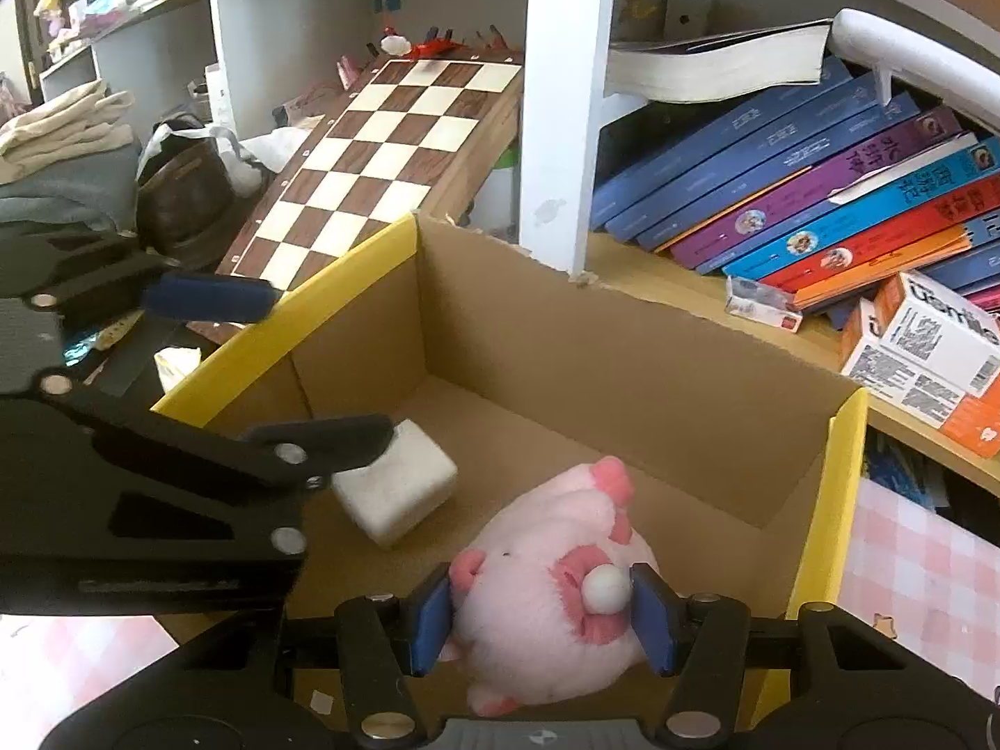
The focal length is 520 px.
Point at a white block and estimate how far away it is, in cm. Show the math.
Location: (397, 482)
Opposite edges: (350, 519), (441, 448)
Size in pixels = √((441 - 350)² + (519 - 448)²) = 115 px
Physical size ≈ 5.8 cm
Distance from the camera = focal length · physical size / size in pixels = 520 · 5.8 / 115 = 26.2 cm
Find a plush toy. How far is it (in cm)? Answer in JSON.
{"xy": [550, 614], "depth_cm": 12.0}
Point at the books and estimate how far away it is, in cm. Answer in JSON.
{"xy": [833, 184], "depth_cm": 26.9}
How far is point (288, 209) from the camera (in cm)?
31.0
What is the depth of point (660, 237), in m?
0.36
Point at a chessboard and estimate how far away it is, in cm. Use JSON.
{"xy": [369, 154], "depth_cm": 30.5}
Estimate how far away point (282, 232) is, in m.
0.31
